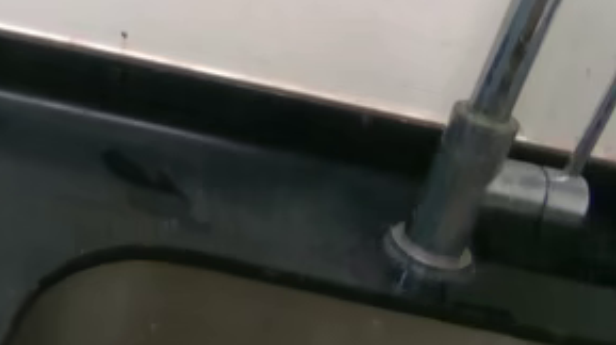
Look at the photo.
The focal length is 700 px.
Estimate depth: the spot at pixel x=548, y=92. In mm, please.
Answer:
547 mm
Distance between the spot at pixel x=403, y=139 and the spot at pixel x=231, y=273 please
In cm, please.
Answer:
19.4 cm
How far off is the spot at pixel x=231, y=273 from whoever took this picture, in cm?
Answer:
37.7 cm
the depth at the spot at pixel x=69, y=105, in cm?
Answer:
48.2 cm
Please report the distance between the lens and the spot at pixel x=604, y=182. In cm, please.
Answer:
55.7 cm
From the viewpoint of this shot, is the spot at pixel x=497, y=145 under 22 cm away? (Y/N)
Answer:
N
